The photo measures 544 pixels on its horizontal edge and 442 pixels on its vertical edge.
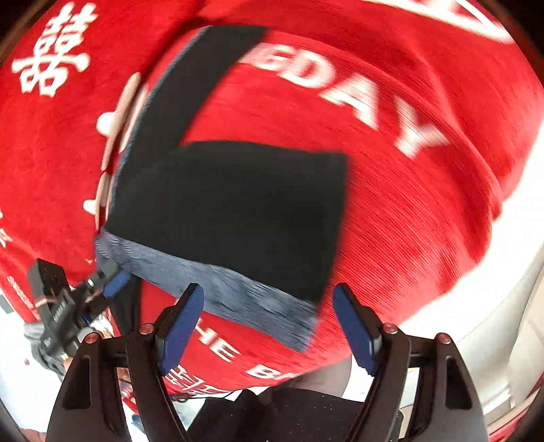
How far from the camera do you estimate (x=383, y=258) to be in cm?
12.6

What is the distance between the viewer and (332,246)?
0.443ft

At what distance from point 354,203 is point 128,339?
0.474 ft

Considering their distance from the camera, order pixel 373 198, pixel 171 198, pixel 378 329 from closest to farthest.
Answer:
pixel 378 329, pixel 373 198, pixel 171 198

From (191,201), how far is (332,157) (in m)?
0.116

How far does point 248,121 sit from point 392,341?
0.163 meters

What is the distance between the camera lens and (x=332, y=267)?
0.137 meters

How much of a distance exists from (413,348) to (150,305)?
1.003 ft

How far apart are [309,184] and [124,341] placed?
13.6 cm

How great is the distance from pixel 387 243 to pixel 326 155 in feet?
0.235

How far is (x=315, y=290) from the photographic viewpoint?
0.459ft

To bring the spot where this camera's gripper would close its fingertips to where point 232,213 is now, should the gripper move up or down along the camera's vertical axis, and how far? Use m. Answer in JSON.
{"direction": "up", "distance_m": 0.047}

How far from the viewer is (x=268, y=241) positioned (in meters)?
0.145

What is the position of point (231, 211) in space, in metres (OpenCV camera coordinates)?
(-0.028, -0.012, 0.153)

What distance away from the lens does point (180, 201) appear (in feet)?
0.565

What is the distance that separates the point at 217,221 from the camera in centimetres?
15.8

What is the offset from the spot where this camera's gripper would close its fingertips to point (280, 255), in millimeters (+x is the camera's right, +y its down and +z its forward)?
(6, -18, 14)

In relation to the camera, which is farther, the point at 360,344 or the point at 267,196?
the point at 267,196

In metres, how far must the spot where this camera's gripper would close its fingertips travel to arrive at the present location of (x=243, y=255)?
0.034

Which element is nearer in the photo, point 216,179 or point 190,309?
point 190,309

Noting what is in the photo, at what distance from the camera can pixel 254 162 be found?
0.144m

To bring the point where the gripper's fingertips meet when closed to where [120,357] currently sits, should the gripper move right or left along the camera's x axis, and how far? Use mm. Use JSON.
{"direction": "left", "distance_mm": 63}

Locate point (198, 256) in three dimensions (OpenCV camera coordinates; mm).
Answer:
(-58, 23, 163)

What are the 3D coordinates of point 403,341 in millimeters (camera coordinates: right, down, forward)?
(53, 45, 61)

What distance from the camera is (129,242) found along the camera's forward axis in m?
0.203

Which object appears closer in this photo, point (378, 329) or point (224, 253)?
point (378, 329)

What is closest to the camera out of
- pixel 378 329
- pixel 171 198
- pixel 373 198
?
pixel 378 329
